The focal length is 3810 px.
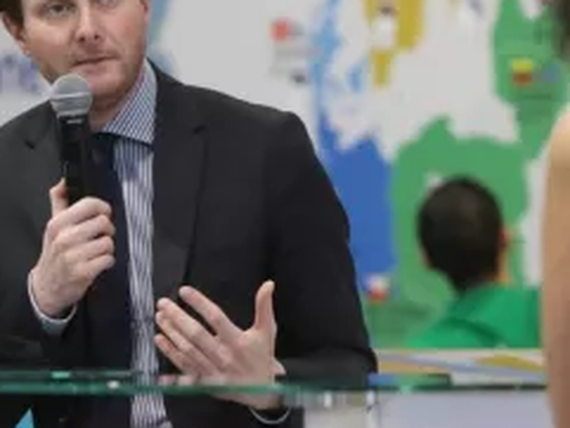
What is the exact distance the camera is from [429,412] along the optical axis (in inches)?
228

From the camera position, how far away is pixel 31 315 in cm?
437

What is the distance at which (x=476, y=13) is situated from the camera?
1007 centimetres

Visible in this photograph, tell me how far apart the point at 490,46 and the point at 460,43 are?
94 millimetres

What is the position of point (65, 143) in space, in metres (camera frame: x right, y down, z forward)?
(-0.24, -0.08, 4.11)

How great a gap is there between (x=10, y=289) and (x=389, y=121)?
18.7 ft

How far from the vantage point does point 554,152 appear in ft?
9.53

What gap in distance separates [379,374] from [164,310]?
41 centimetres

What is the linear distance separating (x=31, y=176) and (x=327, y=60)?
567cm

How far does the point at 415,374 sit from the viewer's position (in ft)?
11.2

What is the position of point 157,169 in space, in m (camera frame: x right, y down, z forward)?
(-0.15, -0.05, 4.62)

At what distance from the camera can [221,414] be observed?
431cm

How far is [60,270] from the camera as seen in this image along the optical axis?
4.13 meters

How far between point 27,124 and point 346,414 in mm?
1439

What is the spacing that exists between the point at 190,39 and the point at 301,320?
6130mm

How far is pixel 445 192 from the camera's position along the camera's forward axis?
33.1ft

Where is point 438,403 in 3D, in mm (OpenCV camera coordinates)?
(234, 288, 5797)

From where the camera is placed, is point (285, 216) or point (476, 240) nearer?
point (285, 216)

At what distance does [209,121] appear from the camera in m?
4.71

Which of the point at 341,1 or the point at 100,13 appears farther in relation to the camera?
the point at 341,1
